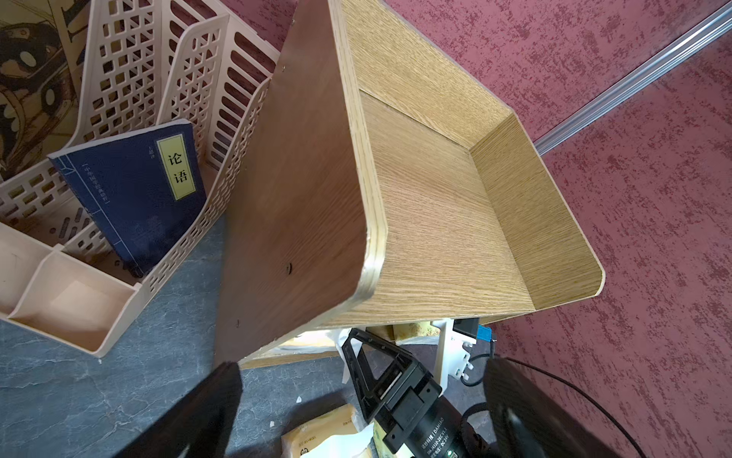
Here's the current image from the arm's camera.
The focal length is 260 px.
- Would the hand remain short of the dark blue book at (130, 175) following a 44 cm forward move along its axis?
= Nope
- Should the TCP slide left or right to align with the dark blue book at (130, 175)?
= left
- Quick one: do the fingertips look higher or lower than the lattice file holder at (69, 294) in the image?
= Lower
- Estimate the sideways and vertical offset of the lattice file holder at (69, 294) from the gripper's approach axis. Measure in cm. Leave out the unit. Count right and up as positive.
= (-36.4, -12.6)
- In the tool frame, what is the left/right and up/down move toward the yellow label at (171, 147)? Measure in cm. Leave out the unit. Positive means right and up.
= (-24.3, 2.6)
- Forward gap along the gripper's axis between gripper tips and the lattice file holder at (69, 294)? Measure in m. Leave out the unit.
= 0.186
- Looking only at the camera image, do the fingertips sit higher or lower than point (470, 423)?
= Higher
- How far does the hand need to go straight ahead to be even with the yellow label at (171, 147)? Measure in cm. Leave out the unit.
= 27.2
